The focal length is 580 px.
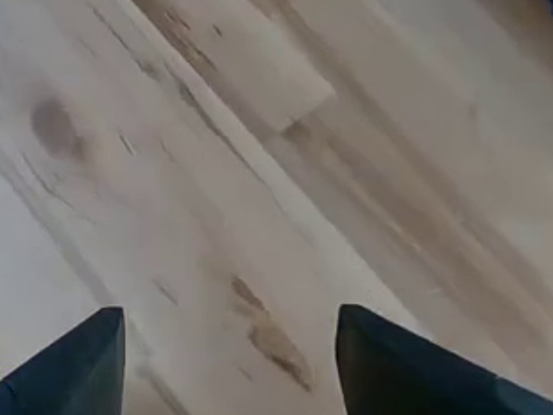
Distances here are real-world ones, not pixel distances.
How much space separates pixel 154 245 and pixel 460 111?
152 millimetres

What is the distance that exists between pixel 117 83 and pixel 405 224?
0.140 m

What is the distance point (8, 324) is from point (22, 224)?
1.64 inches

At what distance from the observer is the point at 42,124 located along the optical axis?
24.4cm

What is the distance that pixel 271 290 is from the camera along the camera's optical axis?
23.6cm

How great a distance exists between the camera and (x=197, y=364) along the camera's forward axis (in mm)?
220

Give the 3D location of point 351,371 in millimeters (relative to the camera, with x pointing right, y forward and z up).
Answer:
(12, 101, -28)

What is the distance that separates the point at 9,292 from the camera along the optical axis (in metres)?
0.216

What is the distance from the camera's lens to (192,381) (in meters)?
0.217

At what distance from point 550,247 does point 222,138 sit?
14.5 cm

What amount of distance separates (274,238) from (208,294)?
0.119 feet

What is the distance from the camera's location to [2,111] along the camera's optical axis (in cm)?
24.3

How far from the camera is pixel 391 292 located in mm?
244

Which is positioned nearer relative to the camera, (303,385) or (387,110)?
(303,385)

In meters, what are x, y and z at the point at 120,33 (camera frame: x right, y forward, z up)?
(-0.073, 0.267, 0.082)

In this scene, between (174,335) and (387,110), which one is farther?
(387,110)

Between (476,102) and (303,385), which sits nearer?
(303,385)

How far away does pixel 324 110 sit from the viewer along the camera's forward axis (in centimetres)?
27.0

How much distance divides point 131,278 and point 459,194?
0.144m

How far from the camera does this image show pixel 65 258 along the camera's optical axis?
22.5 cm

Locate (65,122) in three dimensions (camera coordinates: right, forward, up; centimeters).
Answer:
(-9.3, 24.6, 3.8)
